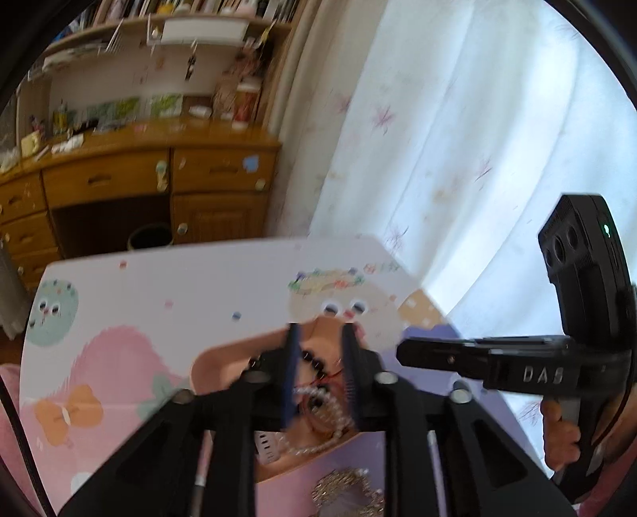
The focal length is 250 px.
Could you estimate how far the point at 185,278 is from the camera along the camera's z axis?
0.304m

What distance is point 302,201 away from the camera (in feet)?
2.058

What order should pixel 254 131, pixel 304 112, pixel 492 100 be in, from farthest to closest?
pixel 254 131
pixel 304 112
pixel 492 100

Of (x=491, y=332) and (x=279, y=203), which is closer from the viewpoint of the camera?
(x=491, y=332)

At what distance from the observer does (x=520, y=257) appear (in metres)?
0.254

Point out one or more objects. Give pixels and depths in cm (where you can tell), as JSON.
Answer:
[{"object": "gold sparkly bracelet", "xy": [350, 489]}, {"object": "peach tray", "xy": [223, 354], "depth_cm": 21.5}, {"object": "white pearl strand", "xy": [323, 414]}, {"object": "white curtain", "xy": [458, 139], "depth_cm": 30.3}, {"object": "table", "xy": [159, 286], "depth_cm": 27.8}]

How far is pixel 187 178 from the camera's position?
2.097 ft

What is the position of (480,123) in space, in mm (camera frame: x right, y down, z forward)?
(257, -230, 270)

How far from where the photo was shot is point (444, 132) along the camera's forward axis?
319 millimetres

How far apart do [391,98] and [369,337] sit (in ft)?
1.446

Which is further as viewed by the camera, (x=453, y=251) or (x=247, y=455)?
(x=453, y=251)

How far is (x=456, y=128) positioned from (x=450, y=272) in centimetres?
24.7

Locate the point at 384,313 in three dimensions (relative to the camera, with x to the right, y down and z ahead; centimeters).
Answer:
(10.3, 6.7, 36.2)

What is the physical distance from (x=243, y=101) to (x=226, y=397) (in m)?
0.937

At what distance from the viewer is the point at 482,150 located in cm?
29.2

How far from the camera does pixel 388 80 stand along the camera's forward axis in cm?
35.3

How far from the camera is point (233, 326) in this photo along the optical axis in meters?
0.275

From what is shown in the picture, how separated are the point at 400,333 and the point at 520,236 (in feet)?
0.748
